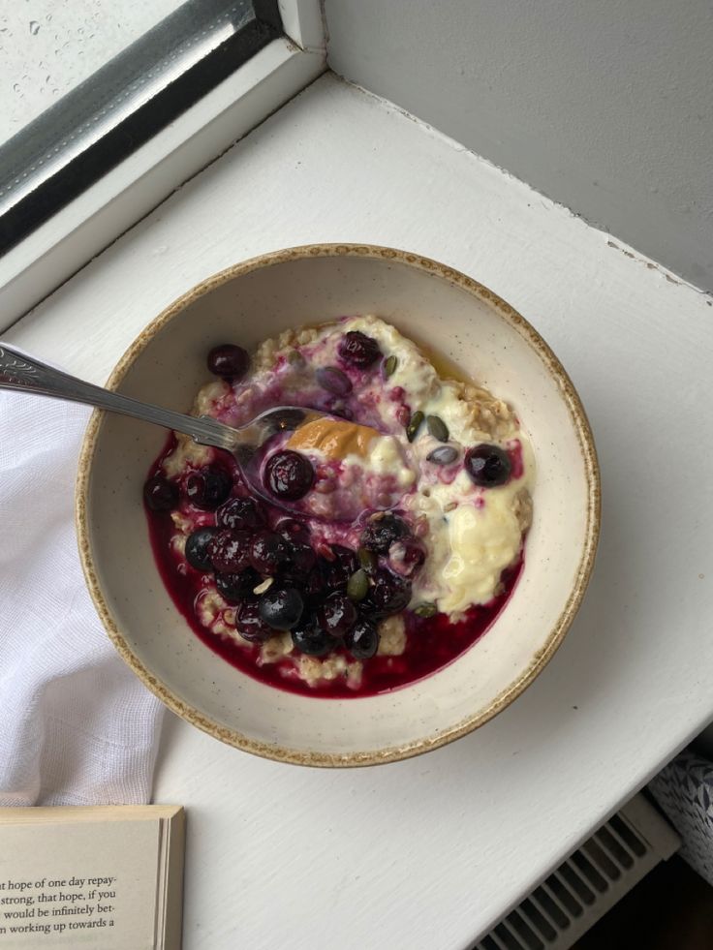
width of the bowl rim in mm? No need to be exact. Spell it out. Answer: one hundred seventy millimetres
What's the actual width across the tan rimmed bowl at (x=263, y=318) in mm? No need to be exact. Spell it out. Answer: one hundred seventy-six millimetres
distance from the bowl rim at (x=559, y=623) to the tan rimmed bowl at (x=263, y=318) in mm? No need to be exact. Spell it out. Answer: one hundred forty-seven millimetres
